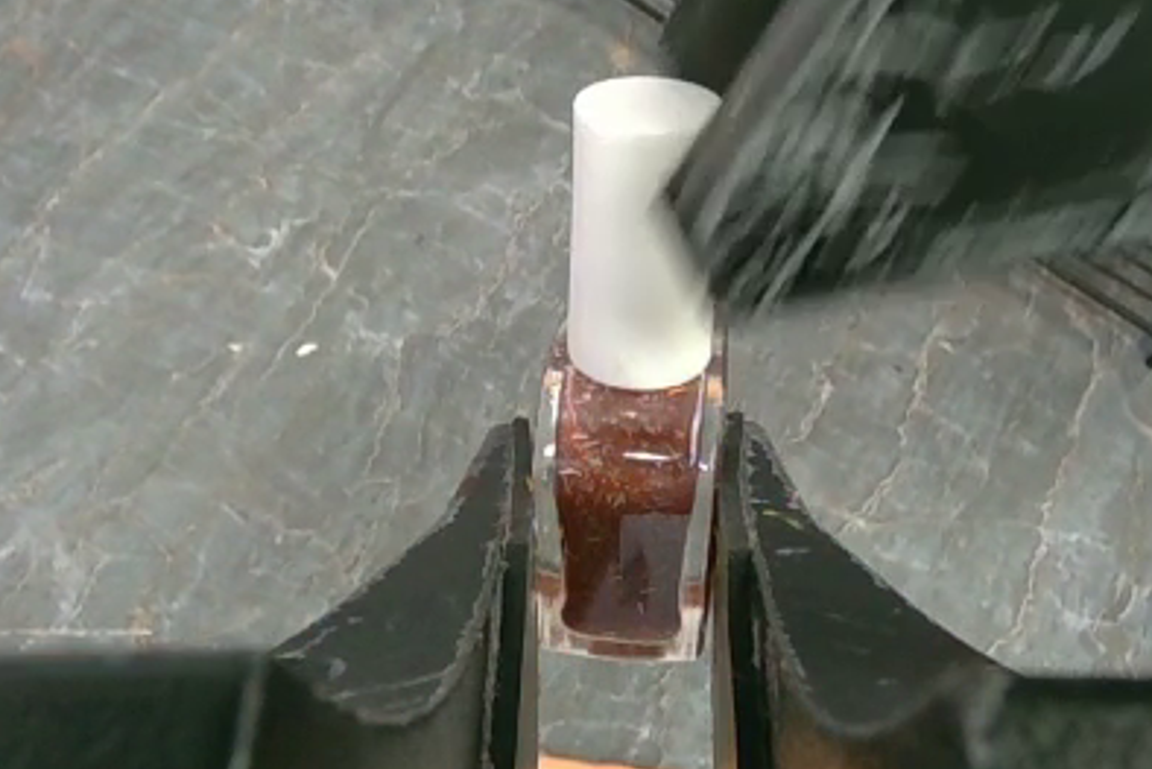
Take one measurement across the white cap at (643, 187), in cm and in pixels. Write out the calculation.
Physical size: about 3.2 cm
Edges: (638, 390), (646, 77)
Size in pixels = sqrt((646 - 638)^2 + (390 - 77)^2) = 313 px
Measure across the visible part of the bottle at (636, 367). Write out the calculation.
Physical size: about 1.9 cm
Edges: (550, 359), (722, 375)
Size in pixels = sqrt((722 - 550)^2 + (375 - 359)^2) = 173 px
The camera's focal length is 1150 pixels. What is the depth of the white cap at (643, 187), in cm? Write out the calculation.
Depth = focal length * physical size / size in pixels = 1150 * 3.2 / 313 = 11.8 cm
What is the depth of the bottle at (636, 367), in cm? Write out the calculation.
Depth = focal length * physical size / size in pixels = 1150 * 1.9 / 173 = 12.6 cm
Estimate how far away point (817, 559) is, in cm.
11.0
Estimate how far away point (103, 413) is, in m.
0.431
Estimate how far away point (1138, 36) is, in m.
0.075
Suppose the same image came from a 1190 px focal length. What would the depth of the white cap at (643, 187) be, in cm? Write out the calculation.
Depth = focal length * physical size / size in pixels = 1190 * 3.2 / 313 = 12.2 cm
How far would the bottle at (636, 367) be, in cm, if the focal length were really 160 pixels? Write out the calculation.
Depth = focal length * physical size / size in pixels = 160 * 1.9 / 173 = 1.8 cm
